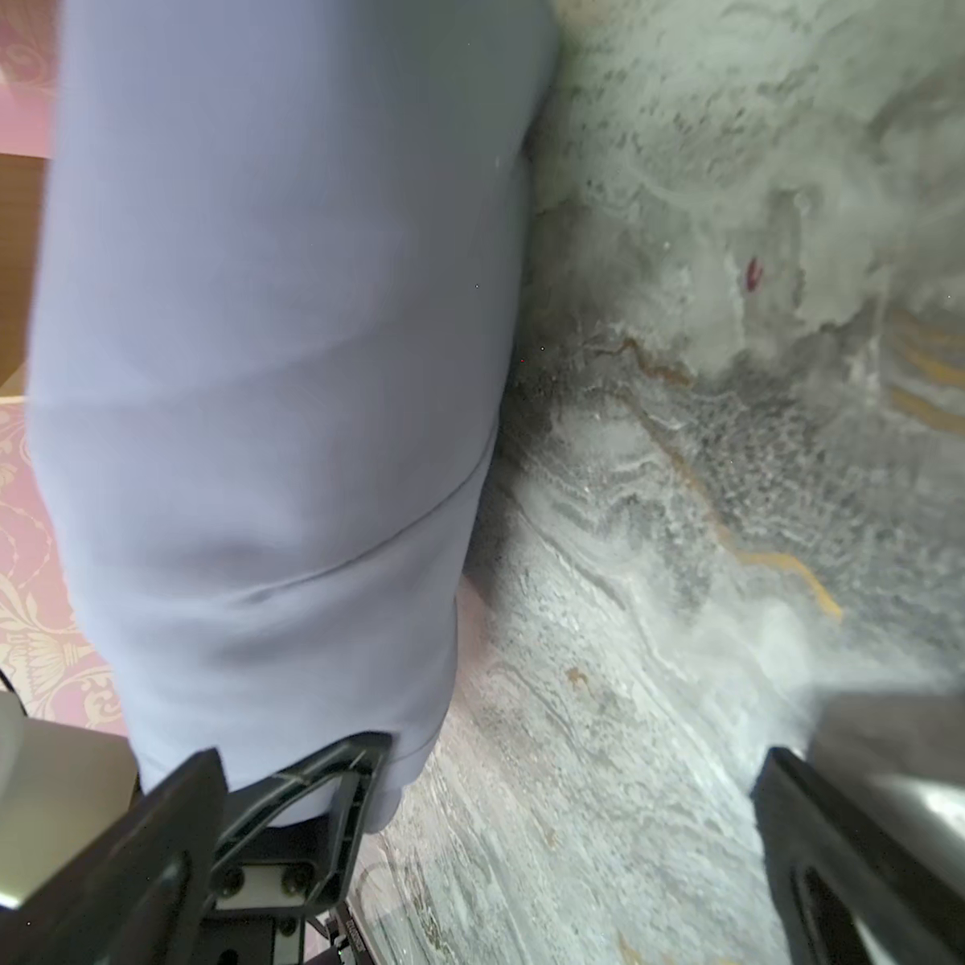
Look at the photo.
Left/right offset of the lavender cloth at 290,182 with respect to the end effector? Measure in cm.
2.8 cm left
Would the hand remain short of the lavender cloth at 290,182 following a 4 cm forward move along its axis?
no
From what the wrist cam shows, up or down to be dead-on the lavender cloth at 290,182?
up
